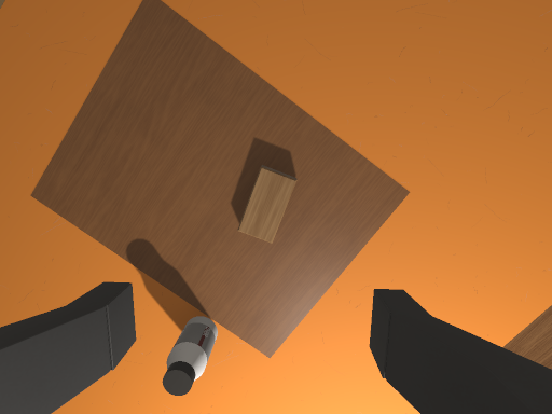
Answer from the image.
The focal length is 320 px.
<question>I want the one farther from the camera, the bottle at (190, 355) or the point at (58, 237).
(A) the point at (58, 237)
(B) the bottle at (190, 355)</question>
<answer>A</answer>
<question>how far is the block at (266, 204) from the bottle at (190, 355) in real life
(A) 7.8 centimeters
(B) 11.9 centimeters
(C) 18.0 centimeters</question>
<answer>C</answer>
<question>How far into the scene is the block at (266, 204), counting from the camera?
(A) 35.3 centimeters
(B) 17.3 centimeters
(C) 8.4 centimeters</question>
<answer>A</answer>
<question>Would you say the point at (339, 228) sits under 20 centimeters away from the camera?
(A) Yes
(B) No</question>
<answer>B</answer>
